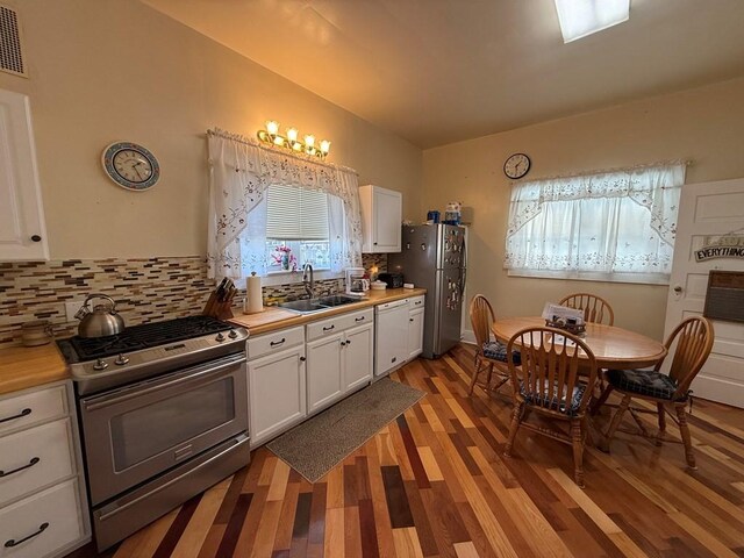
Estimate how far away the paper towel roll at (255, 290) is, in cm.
224.8
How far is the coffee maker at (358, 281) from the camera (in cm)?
317.0
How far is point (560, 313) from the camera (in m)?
2.320
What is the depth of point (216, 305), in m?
2.025
